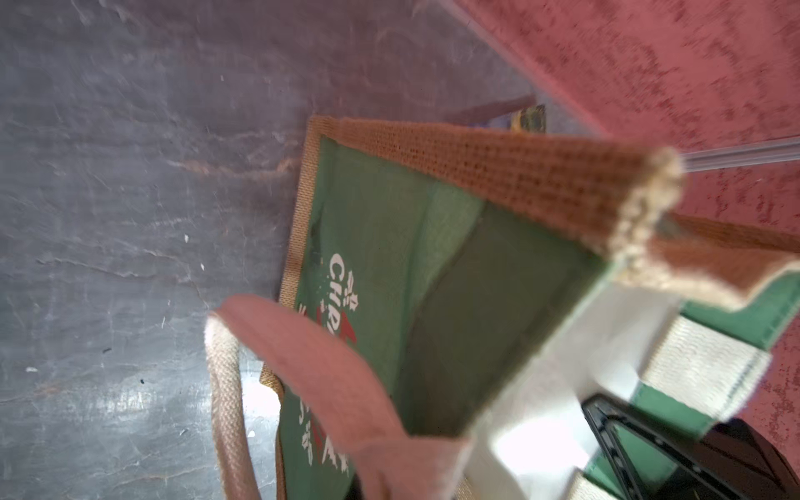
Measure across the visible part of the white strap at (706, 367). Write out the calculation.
Actual size ≈ 4.0 cm
Edge pixels: (688, 405), (723, 334)
Size in pixels = √((723 − 688)² + (405 − 334)²) = 79 px
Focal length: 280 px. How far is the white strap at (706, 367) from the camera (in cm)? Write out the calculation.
Distance = focal length × actual size / size in pixels = 280 × 4.0 / 79 = 14.2 cm
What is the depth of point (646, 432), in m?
0.16
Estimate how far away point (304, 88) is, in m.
0.31
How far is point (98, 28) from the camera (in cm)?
23.0
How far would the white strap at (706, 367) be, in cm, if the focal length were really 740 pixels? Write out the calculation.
Distance = focal length × actual size / size in pixels = 740 × 4.0 / 79 = 37.5 cm
